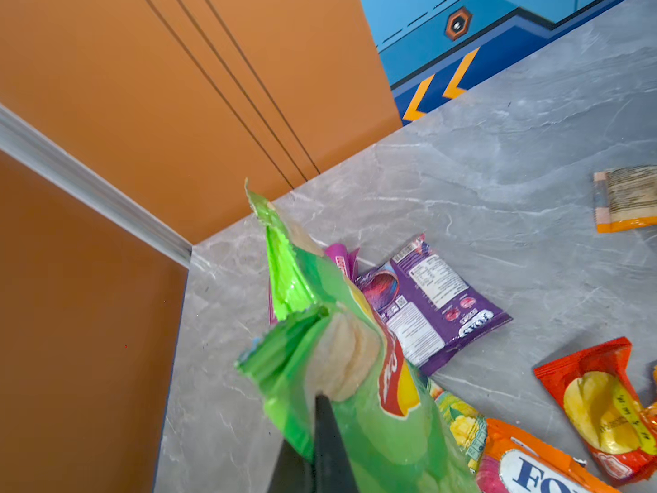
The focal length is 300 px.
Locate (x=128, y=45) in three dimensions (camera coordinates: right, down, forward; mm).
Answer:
(-322, -301, 465)

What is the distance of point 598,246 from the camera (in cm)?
37.1

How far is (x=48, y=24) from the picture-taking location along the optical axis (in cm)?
42.6

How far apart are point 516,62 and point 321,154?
39.4 cm

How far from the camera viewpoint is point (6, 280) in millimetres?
440

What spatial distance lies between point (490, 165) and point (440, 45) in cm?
23.2

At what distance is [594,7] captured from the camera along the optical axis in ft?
1.80

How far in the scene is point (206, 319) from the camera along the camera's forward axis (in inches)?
24.37

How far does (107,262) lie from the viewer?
600mm

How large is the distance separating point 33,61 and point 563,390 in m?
0.82

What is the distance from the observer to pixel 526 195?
17.29 inches

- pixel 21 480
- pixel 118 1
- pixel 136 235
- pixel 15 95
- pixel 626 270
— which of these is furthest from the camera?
pixel 136 235

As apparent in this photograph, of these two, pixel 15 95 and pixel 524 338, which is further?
pixel 15 95

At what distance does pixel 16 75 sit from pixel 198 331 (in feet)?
1.67

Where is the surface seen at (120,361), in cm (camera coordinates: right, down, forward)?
(-38.7, 19.8, 54.7)

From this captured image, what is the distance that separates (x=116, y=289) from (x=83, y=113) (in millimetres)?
316

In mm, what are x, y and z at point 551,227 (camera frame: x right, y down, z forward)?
(283, -22, 404)

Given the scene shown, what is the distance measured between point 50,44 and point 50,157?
0.20 meters

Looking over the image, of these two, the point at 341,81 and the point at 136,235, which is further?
the point at 136,235

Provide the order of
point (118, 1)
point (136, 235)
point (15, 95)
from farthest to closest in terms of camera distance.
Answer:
point (136, 235)
point (15, 95)
point (118, 1)

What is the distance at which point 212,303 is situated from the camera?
0.63 metres

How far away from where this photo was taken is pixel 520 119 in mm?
507

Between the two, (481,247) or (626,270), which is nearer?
(626,270)
